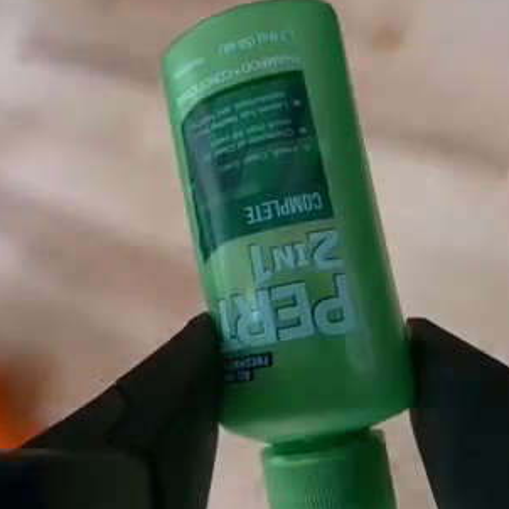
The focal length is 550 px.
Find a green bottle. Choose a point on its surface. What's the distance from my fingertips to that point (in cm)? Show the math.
Where the fingertips would meet: pixel (318, 353), depth ≈ 11.0 cm
Green bottle: pixel (273, 169), depth ≈ 8.2 cm
Forward = object depth - fingertip depth = 8.2 - 11.0 = -2.8 cm
Right of the fingertips ≈ -0.9 cm
Down from the fingertips ≈ -3.2 cm
Total distance = √(forward² + right² + down²) = √((-2.8)² + (-0.9)² + (-3.2)²) = 4.3 cm
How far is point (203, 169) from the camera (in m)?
0.085
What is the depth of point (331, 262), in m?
0.080
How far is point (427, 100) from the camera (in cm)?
25.9
